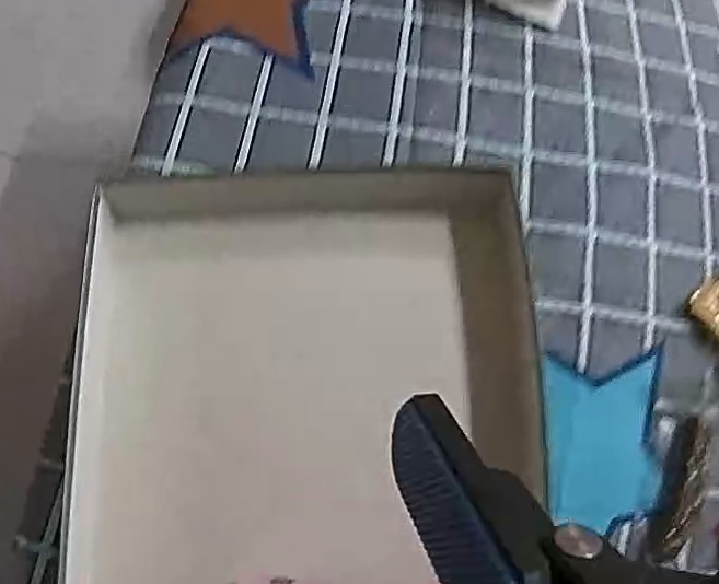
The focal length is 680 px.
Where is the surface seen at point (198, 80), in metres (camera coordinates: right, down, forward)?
(-0.092, -0.124, 0.373)

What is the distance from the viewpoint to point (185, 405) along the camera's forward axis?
31.1 centimetres

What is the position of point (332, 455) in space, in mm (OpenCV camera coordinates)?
(-11, 75, 307)

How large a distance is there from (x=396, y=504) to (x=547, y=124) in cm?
22.4

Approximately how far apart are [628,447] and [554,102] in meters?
0.197

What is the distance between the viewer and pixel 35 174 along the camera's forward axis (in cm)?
94.8

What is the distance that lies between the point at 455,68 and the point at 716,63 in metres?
0.194

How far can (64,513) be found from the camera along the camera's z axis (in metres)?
0.264

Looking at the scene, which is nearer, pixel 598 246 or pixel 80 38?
pixel 598 246

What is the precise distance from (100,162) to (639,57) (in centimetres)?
81.8

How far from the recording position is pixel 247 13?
0.390m

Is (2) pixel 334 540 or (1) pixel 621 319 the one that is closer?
(2) pixel 334 540

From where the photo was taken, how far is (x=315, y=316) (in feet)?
1.081

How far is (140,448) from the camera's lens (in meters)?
0.303

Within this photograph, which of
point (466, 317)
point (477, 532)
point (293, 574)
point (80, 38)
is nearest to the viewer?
point (477, 532)

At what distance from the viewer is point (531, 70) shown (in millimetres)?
386

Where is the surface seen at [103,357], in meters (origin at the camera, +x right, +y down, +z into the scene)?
(-0.125, 0.034, 0.314)

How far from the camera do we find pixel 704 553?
30.1cm

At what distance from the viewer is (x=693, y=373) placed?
1.087ft

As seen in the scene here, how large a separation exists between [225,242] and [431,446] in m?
0.252

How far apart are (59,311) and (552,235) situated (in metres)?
0.752

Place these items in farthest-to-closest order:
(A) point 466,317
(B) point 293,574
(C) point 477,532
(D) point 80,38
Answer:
1. (D) point 80,38
2. (A) point 466,317
3. (B) point 293,574
4. (C) point 477,532

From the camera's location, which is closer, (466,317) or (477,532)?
(477,532)
